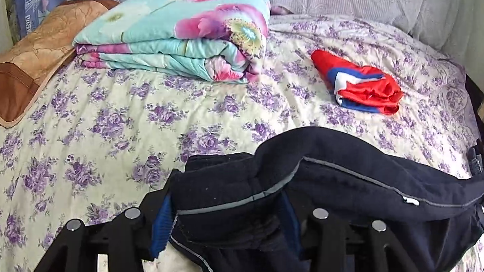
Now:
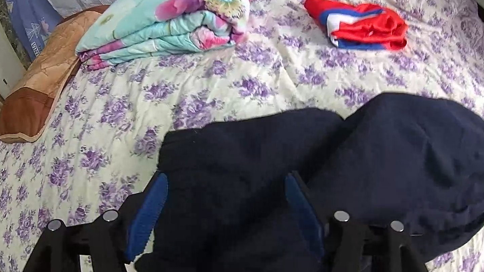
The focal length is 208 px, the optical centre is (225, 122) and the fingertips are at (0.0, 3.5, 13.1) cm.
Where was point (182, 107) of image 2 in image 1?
[192, 139]
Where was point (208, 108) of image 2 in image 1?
[220, 146]
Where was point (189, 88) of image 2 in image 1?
[199, 120]
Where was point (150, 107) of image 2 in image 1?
[154, 129]
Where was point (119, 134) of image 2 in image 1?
[115, 152]
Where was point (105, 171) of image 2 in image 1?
[94, 190]
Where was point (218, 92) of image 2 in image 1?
[231, 131]
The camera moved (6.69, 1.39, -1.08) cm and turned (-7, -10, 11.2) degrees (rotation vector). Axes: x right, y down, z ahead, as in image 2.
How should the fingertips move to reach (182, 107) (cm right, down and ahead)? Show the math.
In image 1: (192, 139)
Lens distortion: small
Corrected for the turn = (192, 139) rotated by (7, 10, -11.2) degrees = (230, 116)
Disparity in x = 230 - 182 = 48 px
Pixels from centre = 230 - 225 = 5 px
Depth = (focal length * move right - pixels from centre * move ahead) / disparity = (208 * 6.69 - 5 * (-1.08)) / 48 = (1391.52 - (-5.4)) / 48 = 1396.92 / 48 = 29.1 cm
Right of the camera: about -6.2 cm
Down from the camera: about -2.1 cm
From the fingertips = (right, down, depth) - fingertips = (-6.2, -2.1, 29.1) - (0.0, 3.5, 13.1) = (-6.2, -5.6, 16.0) cm
Between the fingers? no
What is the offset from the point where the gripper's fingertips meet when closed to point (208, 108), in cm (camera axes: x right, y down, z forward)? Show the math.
In image 1: (220, 146)
Lens distortion: small
Corrected for the turn = (220, 146) rotated by (7, 10, -11.2) degrees = (259, 118)
Disparity in x = 259 - 208 = 51 px
Pixels from centre = 259 - 225 = 34 px
Depth = (focal length * move right - pixels from centre * move ahead) / disparity = (208 * 6.69 - 34 * (-1.08)) / 51 = (1391.52 - (-36.72)) / 51 = 1428.24 / 51 = 28.0 cm
Right of the camera = (x - centre x) * depth / focal length = (208 - 225) * 28.0 / 208 = -2.3 cm
Down from the camera = (y - centre y) * depth / focal length = (108 - 122) * 28.0 / 208 = -1.9 cm
From the fingertips = (right, down, depth) - fingertips = (-2.3, -1.9, 28.0) - (0.0, 3.5, 13.1) = (-2.3, -5.4, 14.9) cm
Between the fingers? no
